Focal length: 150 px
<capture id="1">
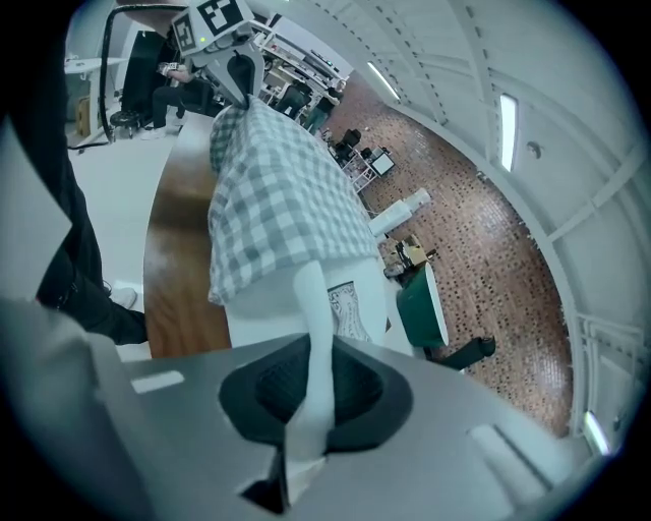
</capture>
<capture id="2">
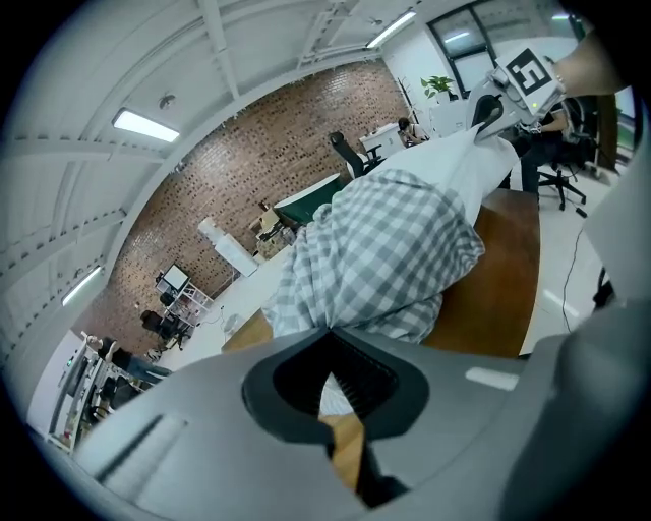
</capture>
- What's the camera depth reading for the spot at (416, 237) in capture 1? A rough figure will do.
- ~272cm.
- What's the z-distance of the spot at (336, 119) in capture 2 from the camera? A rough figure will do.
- ~260cm.
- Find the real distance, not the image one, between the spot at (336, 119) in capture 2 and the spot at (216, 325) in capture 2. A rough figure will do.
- ~452cm.
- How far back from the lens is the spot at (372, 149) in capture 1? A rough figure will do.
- ~365cm.
